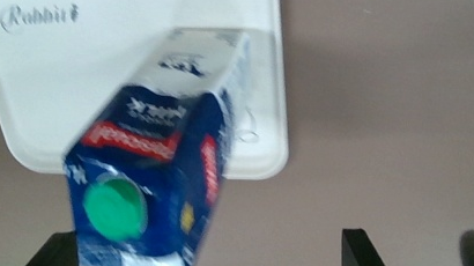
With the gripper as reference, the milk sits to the left.
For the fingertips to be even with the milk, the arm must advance 6 centimetres.
